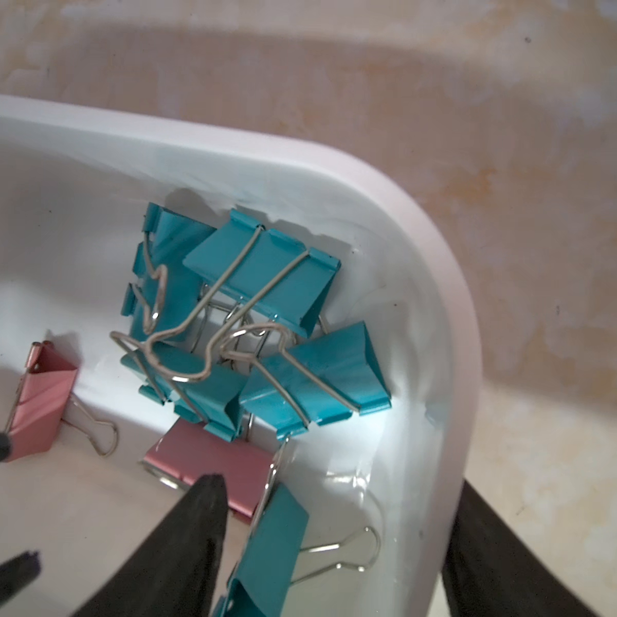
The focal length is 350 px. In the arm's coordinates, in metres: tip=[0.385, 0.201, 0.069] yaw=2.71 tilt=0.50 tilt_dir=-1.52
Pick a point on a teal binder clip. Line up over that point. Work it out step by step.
Teal binder clip: pixel (322, 380)
Going straight down, the gripper lands at: (354, 425)
Error right in the image ~ -0.011 m
Error up in the image ~ 0.021 m
Image right, in the arm's axes = (cos(yaw), sin(yaw)) = (cos(2.71), sin(2.71)) = (-0.908, 0.418)
Image up, in the arm's axes = (-sin(yaw), cos(yaw)) = (-0.418, -0.908)
Move = error right * image right + error up * image up = -0.011 * (-0.908, 0.418) + 0.021 * (-0.418, -0.908) = (0.001, -0.024) m
Target = tip + move = (0.385, 0.201) + (0.001, -0.024) = (0.386, 0.177) m
Distance to move = sqrt(0.001**2 + (-0.024)**2) = 0.024 m
Lined up before moving (within 0.02 m)? 0.024 >= 0.02, so no
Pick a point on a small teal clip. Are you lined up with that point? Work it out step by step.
Small teal clip: pixel (291, 303)
Going straight down, the gripper lands at: (354, 425)
Error right in the image ~ -0.024 m
Error up in the image ~ 0.050 m
Image right, in the arm's axes = (cos(yaw), sin(yaw)) = (cos(2.71), sin(2.71)) = (-0.908, 0.418)
Image up, in the arm's axes = (-sin(yaw), cos(yaw)) = (-0.418, -0.908)
Move = error right * image right + error up * image up = -0.024 * (-0.908, 0.418) + 0.050 * (-0.418, -0.908) = (0.001, -0.055) m
Target = tip + move = (0.385, 0.201) + (0.001, -0.055) = (0.386, 0.146) m
Distance to move = sqrt(0.001**2 + (-0.055)**2) = 0.055 m
Lined up (within 0.02 m)? 0.055 >= 0.02, so no
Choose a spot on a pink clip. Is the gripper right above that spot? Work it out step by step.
Pink clip: pixel (188, 455)
Going straight down, the gripper lands at: (354, 425)
Error right in the image ~ -0.072 m
Error up in the image ~ -0.013 m
Image right, in the arm's axes = (cos(yaw), sin(yaw)) = (cos(2.71), sin(2.71)) = (-0.908, 0.418)
Image up, in the arm's axes = (-sin(yaw), cos(yaw)) = (-0.418, -0.908)
Move = error right * image right + error up * image up = -0.072 * (-0.908, 0.418) + (-0.013) * (-0.418, -0.908) = (0.071, -0.018) m
Target = tip + move = (0.385, 0.201) + (0.071, -0.018) = (0.456, 0.183) m
Distance to move = sqrt(0.071**2 + (-0.018)**2) = 0.073 m
Lined up (within 0.02 m)? 0.073 >= 0.02, so no
